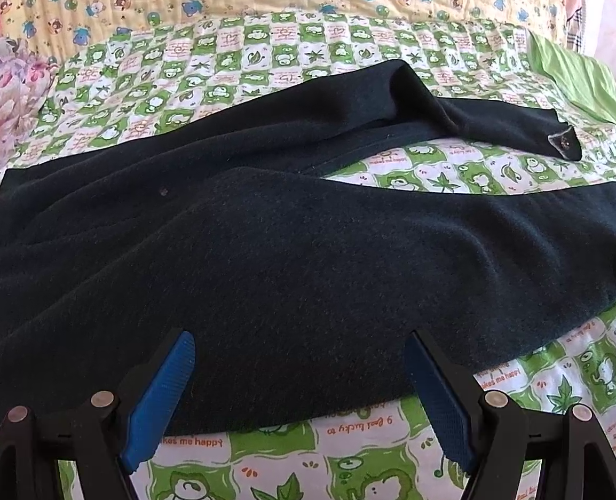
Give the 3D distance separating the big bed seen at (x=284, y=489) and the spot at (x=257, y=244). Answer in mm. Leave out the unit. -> 124
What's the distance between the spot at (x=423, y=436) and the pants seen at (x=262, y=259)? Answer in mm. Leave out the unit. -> 120
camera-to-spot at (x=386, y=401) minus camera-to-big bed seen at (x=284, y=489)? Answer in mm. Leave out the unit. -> 26
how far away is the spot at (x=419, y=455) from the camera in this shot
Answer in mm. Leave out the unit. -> 121
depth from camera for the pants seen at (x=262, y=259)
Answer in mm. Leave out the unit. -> 171
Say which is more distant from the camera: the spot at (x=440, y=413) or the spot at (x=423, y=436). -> spot at (x=423, y=436)
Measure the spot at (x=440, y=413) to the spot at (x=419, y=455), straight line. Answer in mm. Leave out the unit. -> 66
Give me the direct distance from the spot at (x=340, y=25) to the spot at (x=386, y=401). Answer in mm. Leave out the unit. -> 502
